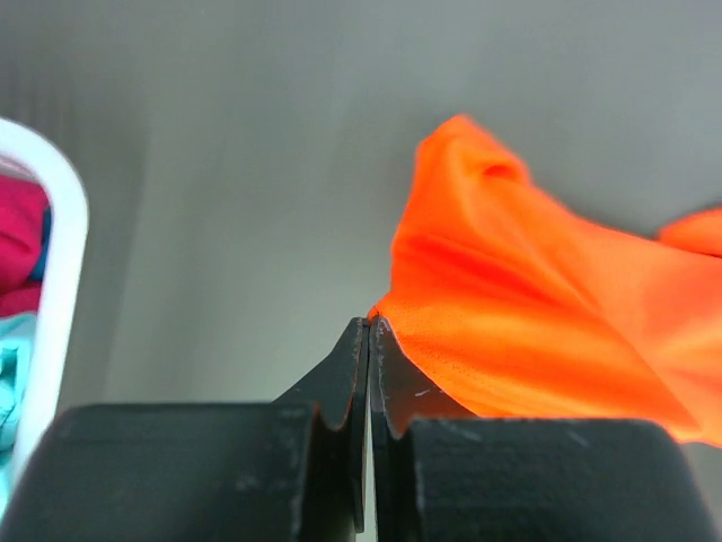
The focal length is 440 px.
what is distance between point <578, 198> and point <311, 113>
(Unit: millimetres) 216 millimetres
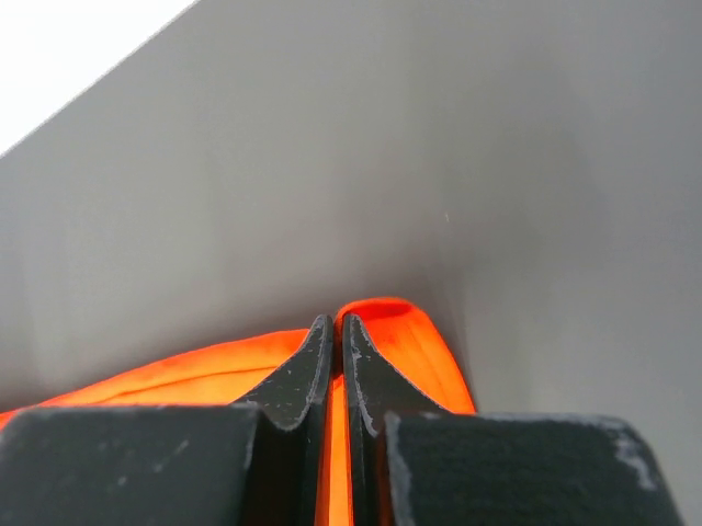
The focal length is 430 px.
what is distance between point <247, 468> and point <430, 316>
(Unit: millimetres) 171 millimetres
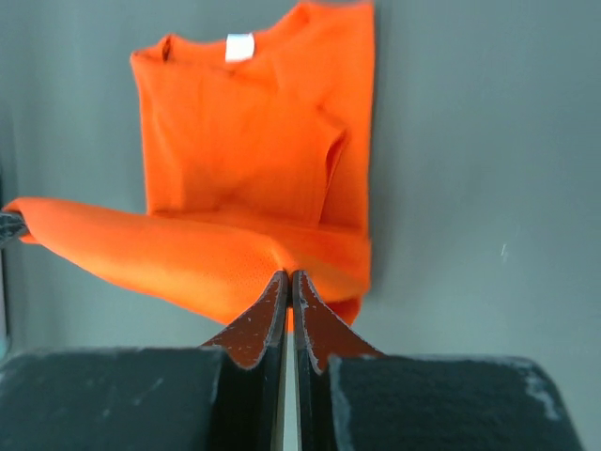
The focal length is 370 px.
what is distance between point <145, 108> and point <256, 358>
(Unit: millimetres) 333 millimetres
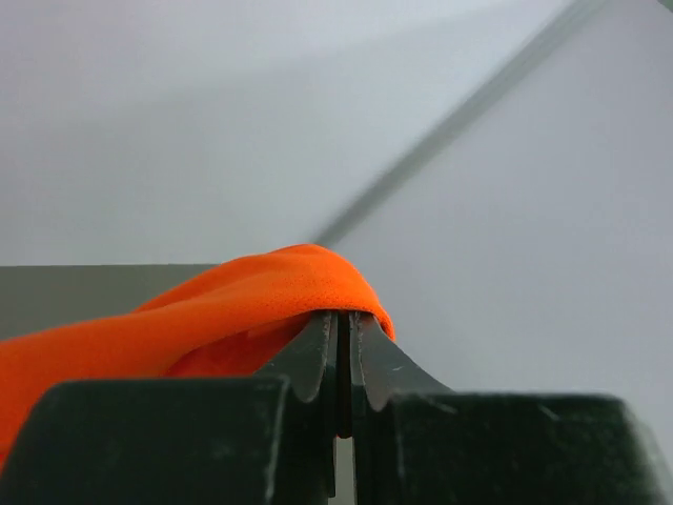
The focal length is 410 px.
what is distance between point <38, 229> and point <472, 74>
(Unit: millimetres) 796 millimetres
